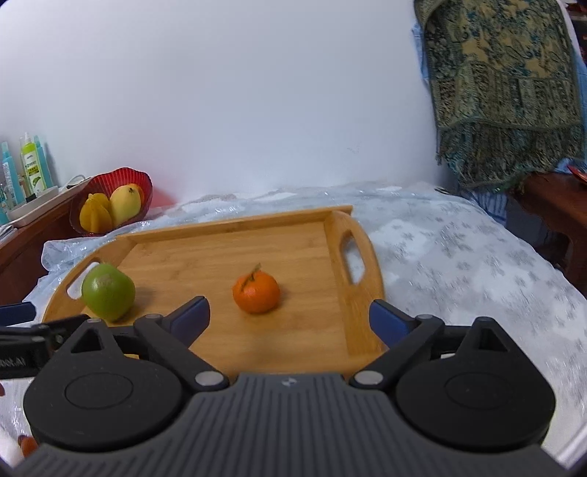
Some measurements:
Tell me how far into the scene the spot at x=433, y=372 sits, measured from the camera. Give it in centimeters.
Seen from the camera, the spot at x=433, y=372 lies at a depth of 5.5 cm.

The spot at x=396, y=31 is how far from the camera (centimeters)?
The distance from the camera to the spot at x=396, y=31 is 48.7 cm.

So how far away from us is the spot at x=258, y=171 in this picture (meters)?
Measured from the camera, the spot at x=258, y=171 is 0.658 m away.

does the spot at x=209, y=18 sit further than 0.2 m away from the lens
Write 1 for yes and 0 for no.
1

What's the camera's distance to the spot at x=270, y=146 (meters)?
From the viewpoint of this photo, the spot at x=270, y=146 is 0.630 m away.

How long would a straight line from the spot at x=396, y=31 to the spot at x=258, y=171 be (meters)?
The segment joining the spot at x=396, y=31 and the spot at x=258, y=171 has a length of 0.501 m.

